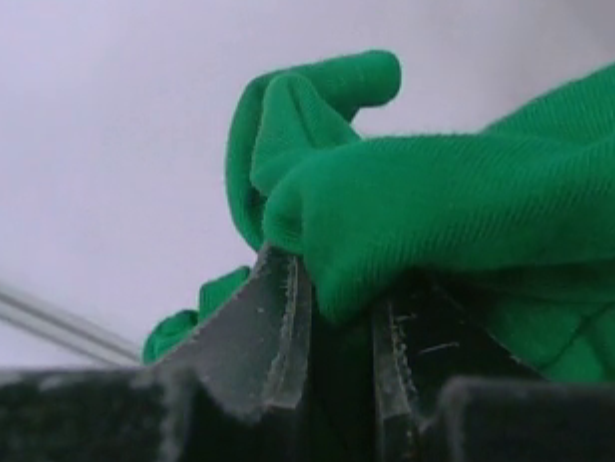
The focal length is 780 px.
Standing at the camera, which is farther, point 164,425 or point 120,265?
point 120,265

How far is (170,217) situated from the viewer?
0.733 m

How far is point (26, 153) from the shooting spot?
2.171ft

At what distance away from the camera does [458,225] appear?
0.113 metres

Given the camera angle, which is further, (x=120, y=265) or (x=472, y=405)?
(x=120, y=265)

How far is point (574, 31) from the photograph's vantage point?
0.509m

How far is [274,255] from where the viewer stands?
124 millimetres

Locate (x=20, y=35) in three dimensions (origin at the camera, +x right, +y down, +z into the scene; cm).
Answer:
(-20.1, -13.8, 54.8)

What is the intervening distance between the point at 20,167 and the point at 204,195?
157mm

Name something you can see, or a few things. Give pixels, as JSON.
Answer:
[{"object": "dark green t-shirt", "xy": [604, 163]}]

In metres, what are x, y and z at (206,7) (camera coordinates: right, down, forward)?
(-0.067, -0.150, 0.514)

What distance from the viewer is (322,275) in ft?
0.366

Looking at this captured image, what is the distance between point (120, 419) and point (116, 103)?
592 millimetres

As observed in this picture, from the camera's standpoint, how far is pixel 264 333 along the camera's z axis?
9.3 centimetres

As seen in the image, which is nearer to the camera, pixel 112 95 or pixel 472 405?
pixel 472 405

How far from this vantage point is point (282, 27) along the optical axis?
52.5 cm

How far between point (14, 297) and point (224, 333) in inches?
34.13

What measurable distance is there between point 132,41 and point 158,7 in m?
0.040
